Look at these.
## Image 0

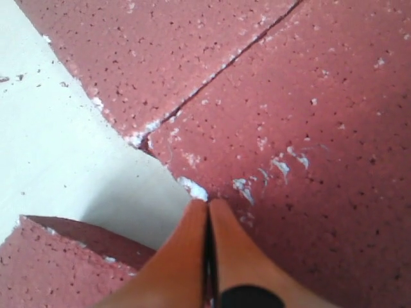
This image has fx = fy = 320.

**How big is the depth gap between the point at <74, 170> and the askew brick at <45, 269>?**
approx. 6 centimetres

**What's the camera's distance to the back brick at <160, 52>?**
approx. 15 centimetres

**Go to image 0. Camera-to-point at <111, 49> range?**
approx. 15 centimetres

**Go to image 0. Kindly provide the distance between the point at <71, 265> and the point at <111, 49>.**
approx. 10 centimetres

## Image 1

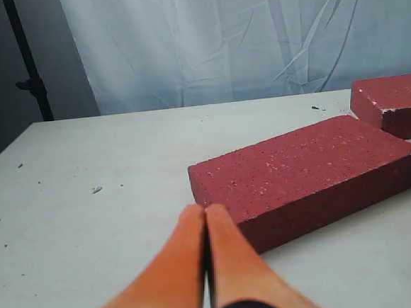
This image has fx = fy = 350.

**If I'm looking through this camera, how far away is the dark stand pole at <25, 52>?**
approx. 68 centimetres

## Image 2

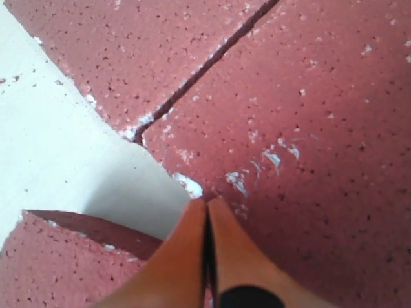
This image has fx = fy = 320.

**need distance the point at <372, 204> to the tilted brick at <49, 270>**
approx. 13 centimetres

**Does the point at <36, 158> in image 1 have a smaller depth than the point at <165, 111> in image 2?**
no

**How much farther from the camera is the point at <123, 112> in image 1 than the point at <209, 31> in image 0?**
61 centimetres

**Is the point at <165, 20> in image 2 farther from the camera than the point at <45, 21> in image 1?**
no

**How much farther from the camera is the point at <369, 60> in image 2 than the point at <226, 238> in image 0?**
4 centimetres

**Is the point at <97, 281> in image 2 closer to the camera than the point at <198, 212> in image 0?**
no

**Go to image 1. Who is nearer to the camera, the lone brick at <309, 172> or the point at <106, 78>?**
the lone brick at <309, 172>

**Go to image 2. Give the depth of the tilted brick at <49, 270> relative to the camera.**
approx. 14 centimetres

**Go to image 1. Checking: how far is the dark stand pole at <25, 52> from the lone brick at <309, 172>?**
approx. 60 centimetres

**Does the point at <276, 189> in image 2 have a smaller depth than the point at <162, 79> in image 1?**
yes

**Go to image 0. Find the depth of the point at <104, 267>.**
approx. 13 centimetres

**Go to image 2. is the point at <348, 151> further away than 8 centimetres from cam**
yes

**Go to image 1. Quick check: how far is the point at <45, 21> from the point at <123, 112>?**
approx. 23 centimetres

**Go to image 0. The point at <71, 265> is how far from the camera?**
approx. 13 centimetres

